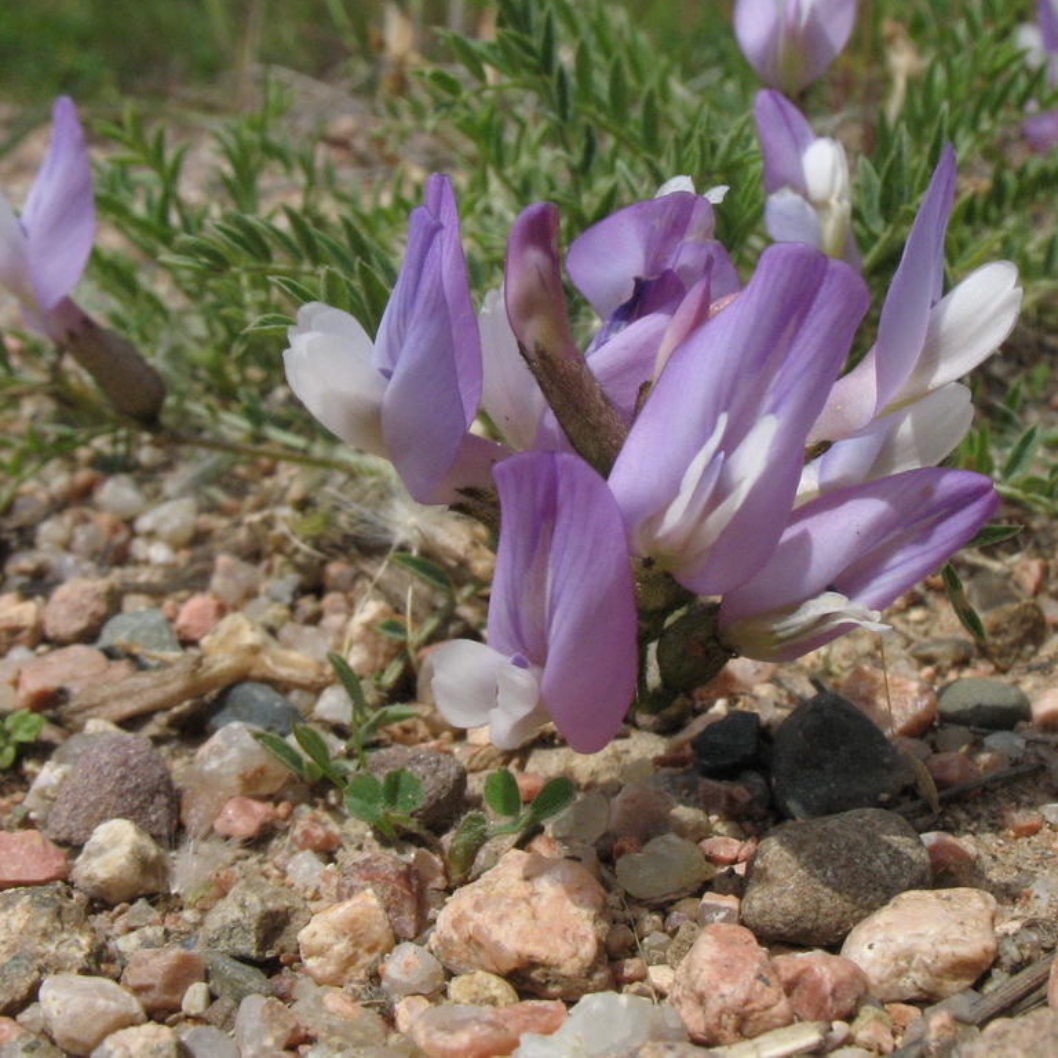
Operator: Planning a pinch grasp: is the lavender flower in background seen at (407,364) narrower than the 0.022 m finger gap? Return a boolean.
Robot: true
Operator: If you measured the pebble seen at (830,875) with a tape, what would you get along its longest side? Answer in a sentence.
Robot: It's 0.010 m long.
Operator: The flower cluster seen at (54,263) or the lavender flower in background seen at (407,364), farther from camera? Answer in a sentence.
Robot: The flower cluster is the more distant one.
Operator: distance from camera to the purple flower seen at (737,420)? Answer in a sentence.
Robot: It's 0.096 m away.
